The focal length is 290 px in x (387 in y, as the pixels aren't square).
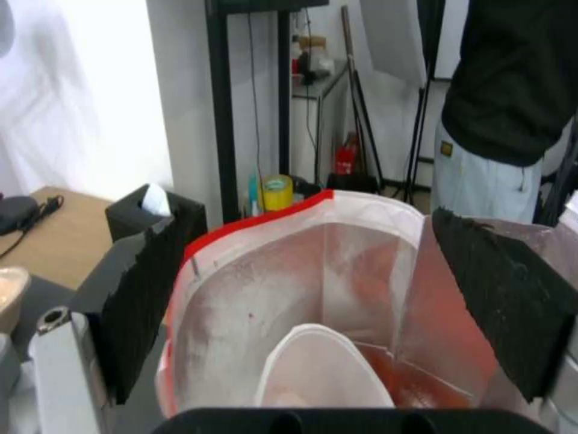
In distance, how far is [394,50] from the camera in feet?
5.063

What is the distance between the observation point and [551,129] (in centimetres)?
78.9

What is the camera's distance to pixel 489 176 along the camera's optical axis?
2.768 ft

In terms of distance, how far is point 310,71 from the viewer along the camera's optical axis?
1900 mm

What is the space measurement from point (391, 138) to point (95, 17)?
2.565 m

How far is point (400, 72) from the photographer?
157.7cm

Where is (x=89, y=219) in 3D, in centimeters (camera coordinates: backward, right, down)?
(-83.2, -57.9, 0.2)

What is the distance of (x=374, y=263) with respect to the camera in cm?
32.7

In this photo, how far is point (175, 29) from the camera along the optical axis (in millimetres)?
731

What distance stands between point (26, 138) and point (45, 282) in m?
0.548

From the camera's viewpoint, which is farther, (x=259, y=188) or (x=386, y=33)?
(x=386, y=33)

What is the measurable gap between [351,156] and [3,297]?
241.7 cm

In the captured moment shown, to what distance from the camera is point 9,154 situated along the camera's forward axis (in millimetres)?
1021

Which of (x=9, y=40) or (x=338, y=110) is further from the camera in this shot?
(x=338, y=110)

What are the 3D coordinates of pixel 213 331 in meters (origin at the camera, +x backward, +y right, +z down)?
(-0.272, -0.072, 0.079)

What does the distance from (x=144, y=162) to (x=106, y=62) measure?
206 millimetres

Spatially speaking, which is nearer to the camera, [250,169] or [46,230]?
[46,230]

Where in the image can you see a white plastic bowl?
(323, 368)
